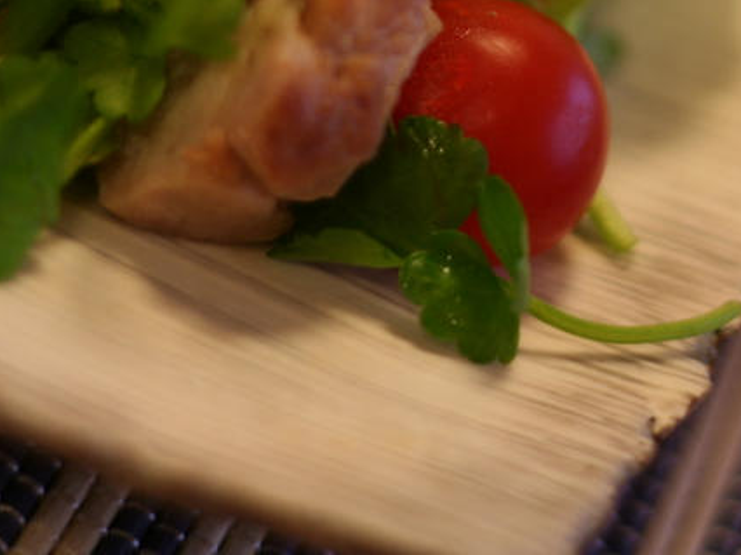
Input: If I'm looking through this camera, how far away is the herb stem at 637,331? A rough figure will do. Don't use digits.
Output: two hundred thirty-two millimetres
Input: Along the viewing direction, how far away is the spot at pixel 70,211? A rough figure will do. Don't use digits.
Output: two hundred twenty-seven millimetres
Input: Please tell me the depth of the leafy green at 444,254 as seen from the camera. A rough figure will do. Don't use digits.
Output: two hundred twenty-seven millimetres
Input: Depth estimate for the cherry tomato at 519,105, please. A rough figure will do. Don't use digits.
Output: two hundred thirty-five millimetres
